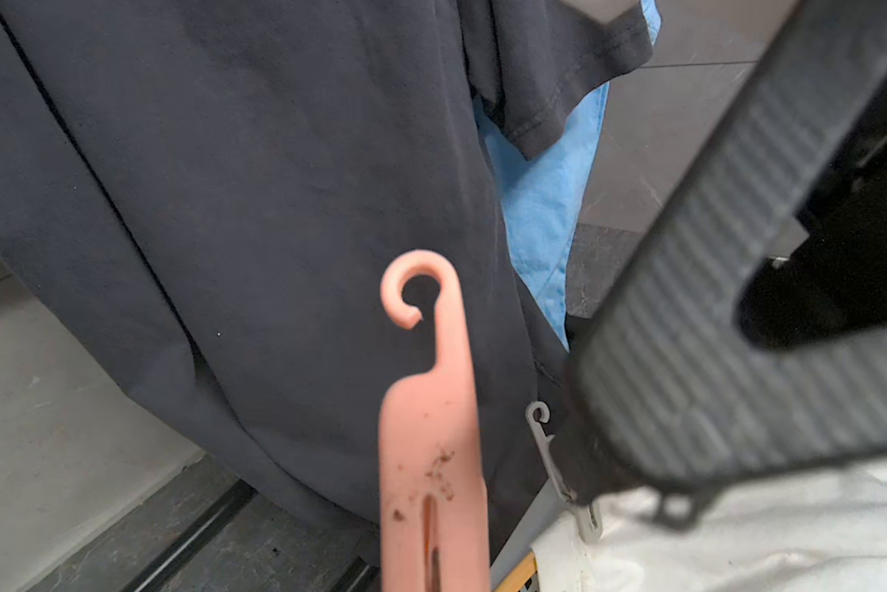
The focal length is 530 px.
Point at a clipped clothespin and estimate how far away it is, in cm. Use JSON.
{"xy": [434, 524], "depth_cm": 7.4}
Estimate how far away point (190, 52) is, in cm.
27.9
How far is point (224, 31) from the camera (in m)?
0.280
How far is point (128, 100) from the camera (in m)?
0.267
